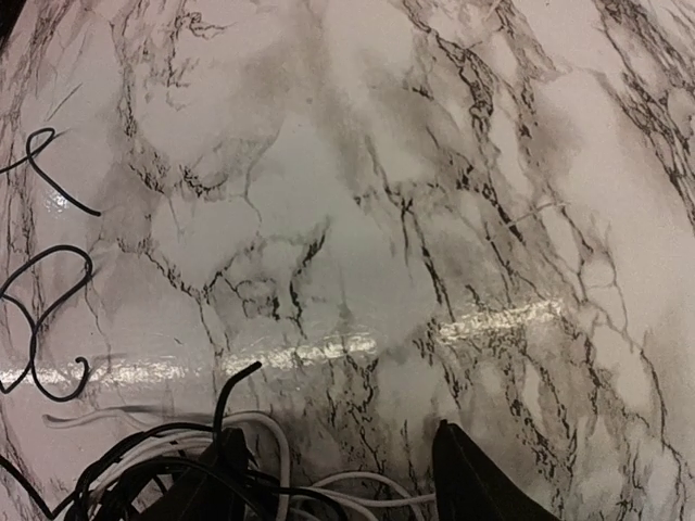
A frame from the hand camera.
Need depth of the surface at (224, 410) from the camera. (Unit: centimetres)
11 centimetres
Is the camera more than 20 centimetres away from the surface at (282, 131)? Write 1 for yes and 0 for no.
0
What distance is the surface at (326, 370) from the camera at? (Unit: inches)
4 inches
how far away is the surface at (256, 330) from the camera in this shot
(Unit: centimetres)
11 centimetres
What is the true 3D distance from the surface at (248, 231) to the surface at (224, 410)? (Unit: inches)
2 inches
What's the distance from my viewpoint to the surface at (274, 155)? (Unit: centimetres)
12 centimetres
